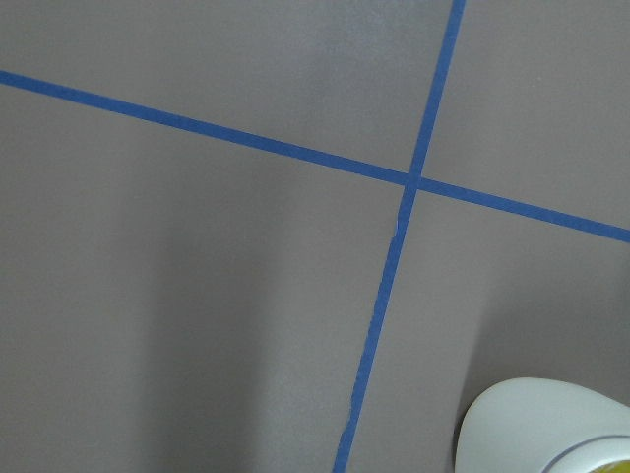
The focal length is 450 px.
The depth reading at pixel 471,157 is 14.3 inches.
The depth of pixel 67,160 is 14.1 inches.
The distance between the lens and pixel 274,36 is 14.2 inches.
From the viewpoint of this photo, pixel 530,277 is 14.4 inches away.
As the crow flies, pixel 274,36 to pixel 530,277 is 11.0 inches.
